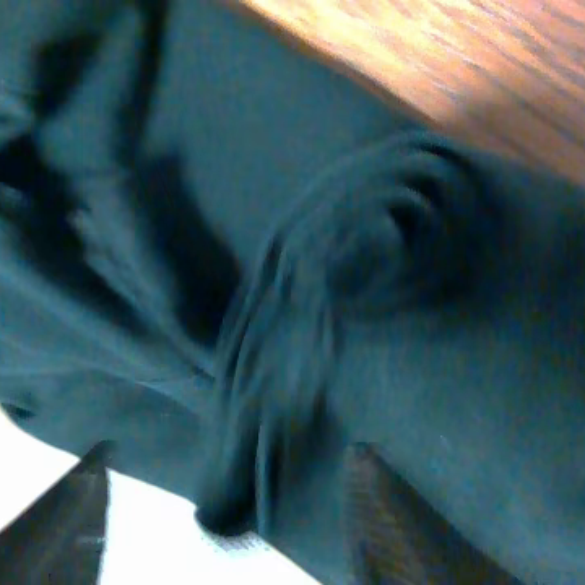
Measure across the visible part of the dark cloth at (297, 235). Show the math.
Real span ~ 16.7 cm
Edges: (179, 493), (365, 90)
Apparent span = sqrt((365 - 179)**2 + (493 - 90)**2) = 444 px
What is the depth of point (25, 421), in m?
0.215
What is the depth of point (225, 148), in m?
0.188
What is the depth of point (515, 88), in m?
0.172
